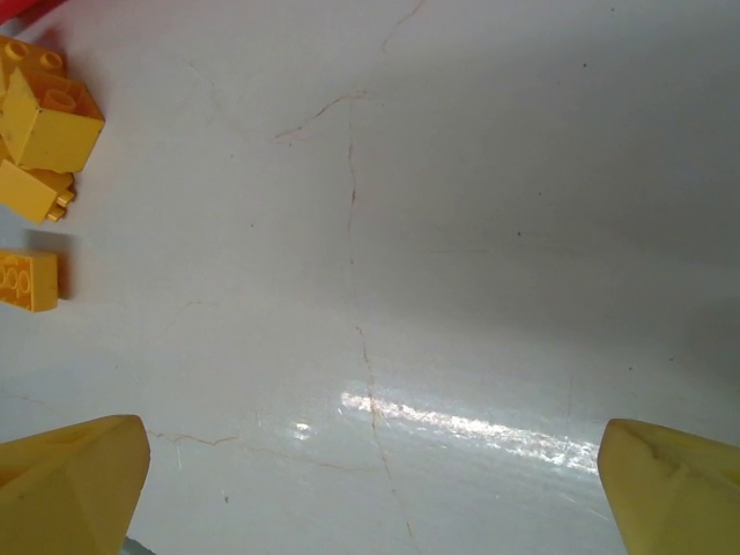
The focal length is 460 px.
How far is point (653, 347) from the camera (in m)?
0.116
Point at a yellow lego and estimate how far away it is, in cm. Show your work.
Pixel: (29, 283)
Edge pixels: (28, 251), (28, 309)
Size in the image = 309 - 251 = 58 px
Real size ≈ 3.3 cm
Distance from the camera = focal length * real size / size in the image = 460 * 3.3 / 58 = 26.2 cm
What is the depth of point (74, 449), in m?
0.075
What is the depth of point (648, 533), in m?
0.079
